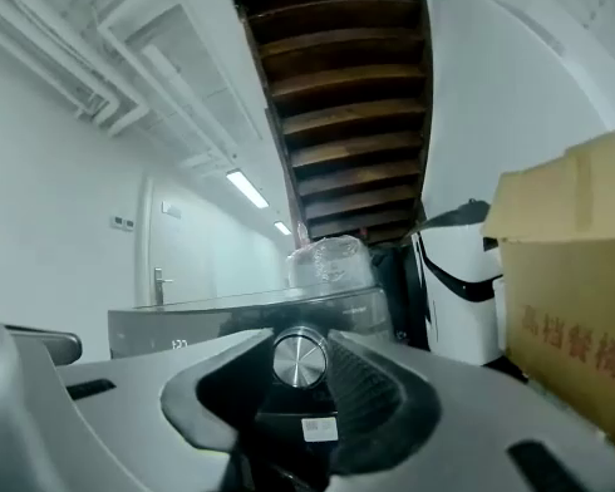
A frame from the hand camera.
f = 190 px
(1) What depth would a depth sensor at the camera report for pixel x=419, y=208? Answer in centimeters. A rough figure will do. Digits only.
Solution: 193
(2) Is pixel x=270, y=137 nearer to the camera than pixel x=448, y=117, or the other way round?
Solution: pixel x=448, y=117
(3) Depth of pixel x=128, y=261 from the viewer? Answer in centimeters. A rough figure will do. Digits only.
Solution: 114
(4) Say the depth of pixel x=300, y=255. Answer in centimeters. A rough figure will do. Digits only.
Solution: 113
